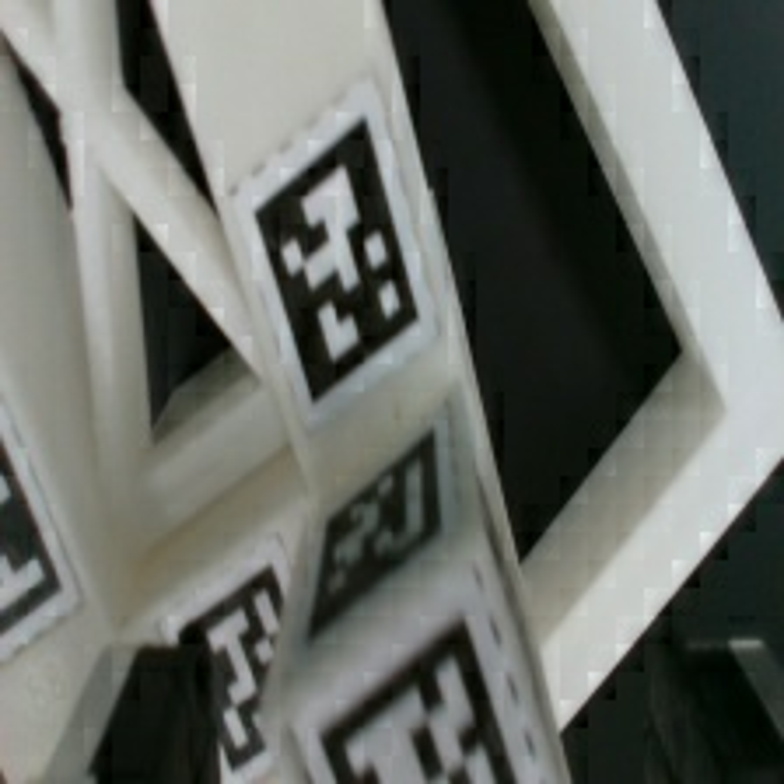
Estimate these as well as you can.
the square tag at <327, 232> camera distance (mm) = 86
the square tag at <327, 232> span across (mm) = 25
